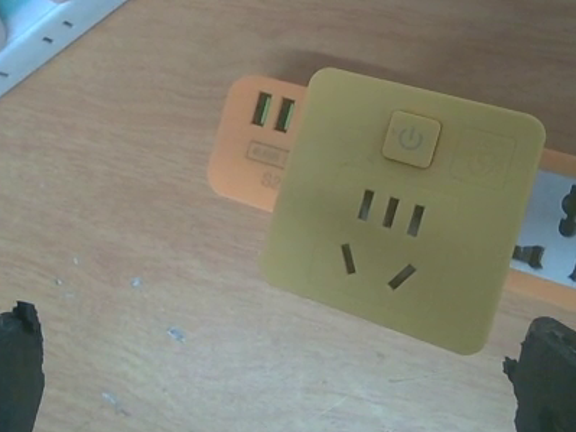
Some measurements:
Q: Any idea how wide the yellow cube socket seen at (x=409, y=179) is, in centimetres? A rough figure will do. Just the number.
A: 6
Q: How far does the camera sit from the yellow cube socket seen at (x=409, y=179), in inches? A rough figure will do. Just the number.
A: 5
